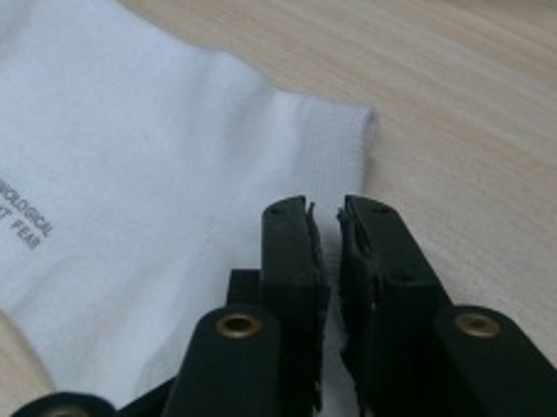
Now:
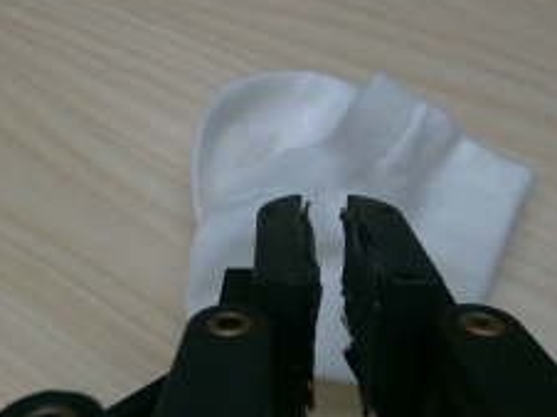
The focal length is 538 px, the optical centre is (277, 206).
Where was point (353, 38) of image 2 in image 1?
out of view
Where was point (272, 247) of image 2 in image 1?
on the gripper
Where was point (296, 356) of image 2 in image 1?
on the gripper
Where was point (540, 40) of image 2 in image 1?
out of view
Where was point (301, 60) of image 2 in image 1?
out of view
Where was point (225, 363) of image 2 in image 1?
on the gripper
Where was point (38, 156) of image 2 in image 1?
out of view
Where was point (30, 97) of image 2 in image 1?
out of view
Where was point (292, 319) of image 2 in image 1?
on the gripper
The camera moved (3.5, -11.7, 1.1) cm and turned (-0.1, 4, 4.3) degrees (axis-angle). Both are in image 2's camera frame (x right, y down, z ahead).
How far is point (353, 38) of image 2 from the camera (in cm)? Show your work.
Match in image 1: out of view, so can't triangulate
Depth ≈ 20.6 cm
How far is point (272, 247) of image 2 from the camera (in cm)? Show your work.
Match in image 1: it moves with the camera, so can't triangulate
Depth ≈ 7.8 cm
